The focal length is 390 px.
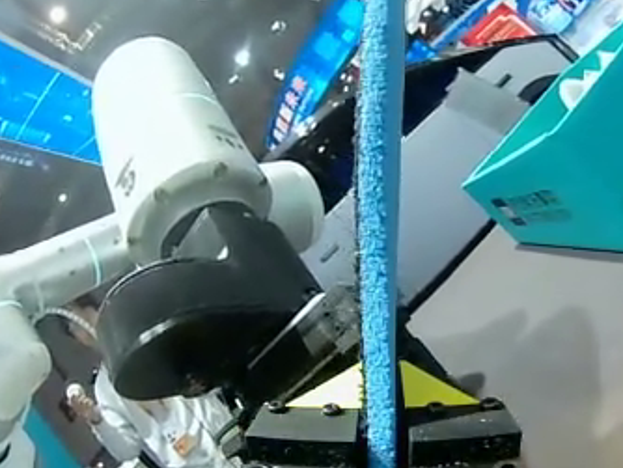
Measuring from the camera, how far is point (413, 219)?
251.3cm

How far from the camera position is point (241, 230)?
0.19m

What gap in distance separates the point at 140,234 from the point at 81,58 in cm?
659.1

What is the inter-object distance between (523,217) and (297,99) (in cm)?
674.3

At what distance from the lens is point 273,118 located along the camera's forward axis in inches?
270.79

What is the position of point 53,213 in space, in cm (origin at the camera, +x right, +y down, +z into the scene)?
(-464.1, -31.5, 594.7)

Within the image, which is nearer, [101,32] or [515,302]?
[515,302]

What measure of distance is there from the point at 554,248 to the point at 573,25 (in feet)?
23.31

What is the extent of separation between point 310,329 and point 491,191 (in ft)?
1.39

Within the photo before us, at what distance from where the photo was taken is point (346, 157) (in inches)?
105.87

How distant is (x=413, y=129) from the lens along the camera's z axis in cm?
249.8

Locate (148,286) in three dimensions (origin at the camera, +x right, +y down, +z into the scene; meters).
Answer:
(-0.059, 0.019, 0.134)

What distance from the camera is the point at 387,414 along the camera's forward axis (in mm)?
78

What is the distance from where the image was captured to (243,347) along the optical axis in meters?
0.17

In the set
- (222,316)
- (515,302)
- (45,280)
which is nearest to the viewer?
(222,316)

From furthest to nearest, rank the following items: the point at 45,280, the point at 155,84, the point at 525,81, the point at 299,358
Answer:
the point at 525,81, the point at 45,280, the point at 155,84, the point at 299,358

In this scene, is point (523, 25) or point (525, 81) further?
point (523, 25)

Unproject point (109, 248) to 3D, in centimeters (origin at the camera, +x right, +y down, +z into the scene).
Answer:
(-32.7, 2.5, 57.7)

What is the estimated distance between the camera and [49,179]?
5513mm

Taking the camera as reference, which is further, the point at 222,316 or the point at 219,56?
the point at 219,56

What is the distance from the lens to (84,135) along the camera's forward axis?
527.0cm

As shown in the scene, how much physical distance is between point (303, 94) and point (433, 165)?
480.0 cm

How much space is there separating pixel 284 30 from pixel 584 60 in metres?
6.90
